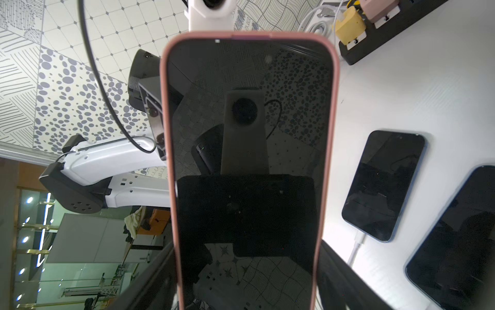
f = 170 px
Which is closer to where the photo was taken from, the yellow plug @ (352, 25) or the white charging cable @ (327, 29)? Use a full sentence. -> Looking at the yellow plug @ (352, 25) and the white charging cable @ (327, 29), the camera sits closer to the yellow plug.
